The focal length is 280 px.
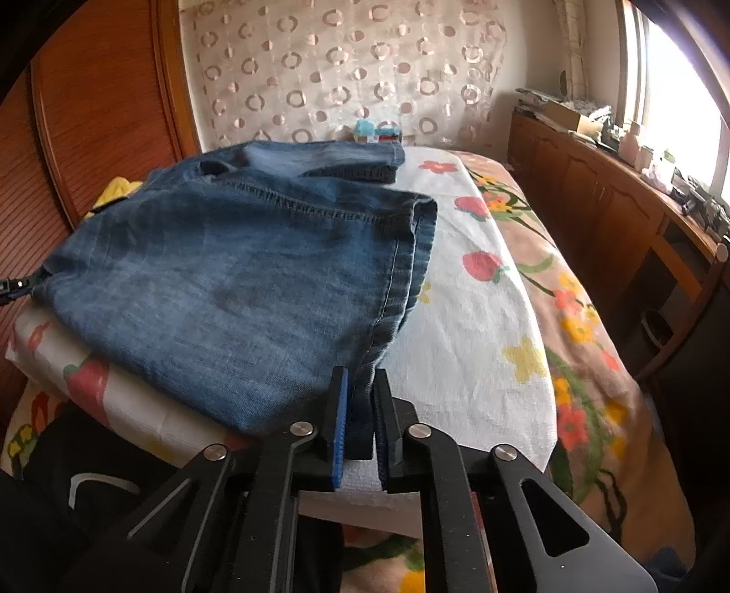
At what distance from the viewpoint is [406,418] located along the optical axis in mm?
83

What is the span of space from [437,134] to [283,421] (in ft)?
7.041

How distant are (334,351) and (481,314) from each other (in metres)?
0.092

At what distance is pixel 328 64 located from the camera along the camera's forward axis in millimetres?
1418

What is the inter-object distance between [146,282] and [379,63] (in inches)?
81.04

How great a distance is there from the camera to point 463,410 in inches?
4.82

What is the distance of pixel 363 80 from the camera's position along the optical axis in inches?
59.77

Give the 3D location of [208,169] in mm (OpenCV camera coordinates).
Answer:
(-182, -164, 283)

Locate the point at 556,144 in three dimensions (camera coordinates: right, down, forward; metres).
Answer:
(1.132, -0.892, 1.102)

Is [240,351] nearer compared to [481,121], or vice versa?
[240,351]

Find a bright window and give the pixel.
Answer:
(685,73)

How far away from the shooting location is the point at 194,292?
0.178 meters

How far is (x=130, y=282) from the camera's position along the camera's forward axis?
188 mm

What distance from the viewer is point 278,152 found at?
0.382 meters

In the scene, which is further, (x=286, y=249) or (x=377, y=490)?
(x=286, y=249)

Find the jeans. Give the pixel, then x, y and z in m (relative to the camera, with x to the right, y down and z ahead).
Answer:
[237, 274], at (-0.087, -0.020, 0.192)

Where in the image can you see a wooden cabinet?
(607, 201)

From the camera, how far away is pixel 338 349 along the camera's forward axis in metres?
0.143

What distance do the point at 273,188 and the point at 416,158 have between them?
9.32 inches

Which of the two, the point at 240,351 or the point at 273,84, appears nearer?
the point at 240,351
